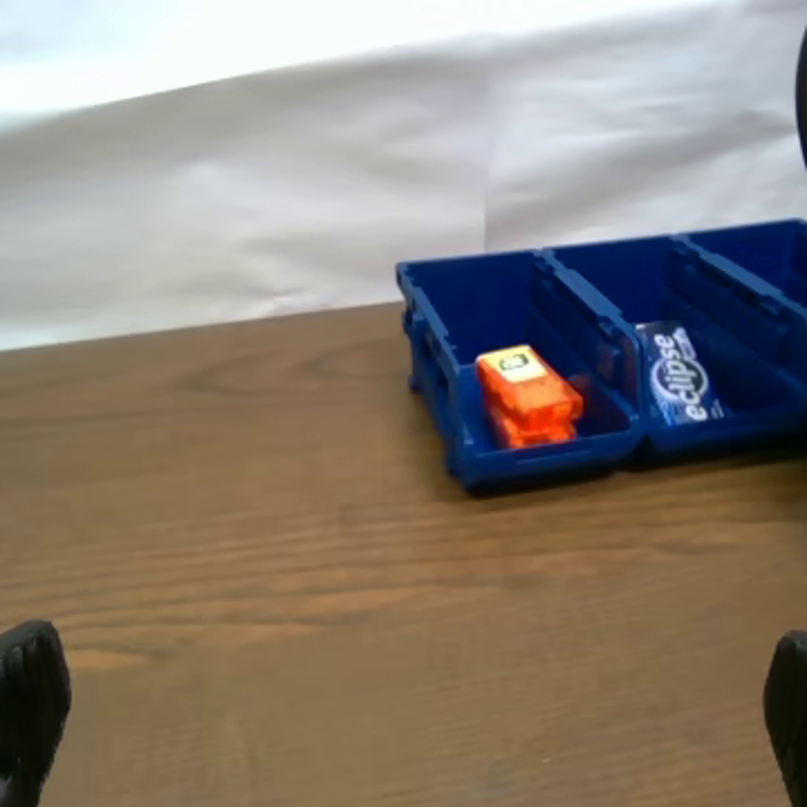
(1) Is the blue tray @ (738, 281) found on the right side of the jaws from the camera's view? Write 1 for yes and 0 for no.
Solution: 1
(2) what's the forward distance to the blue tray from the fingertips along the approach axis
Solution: 0.361 metres
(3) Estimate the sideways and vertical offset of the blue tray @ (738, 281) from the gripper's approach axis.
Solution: right 0.178 metres; down 0.053 metres
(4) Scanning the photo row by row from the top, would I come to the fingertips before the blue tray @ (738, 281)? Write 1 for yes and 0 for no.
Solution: 0
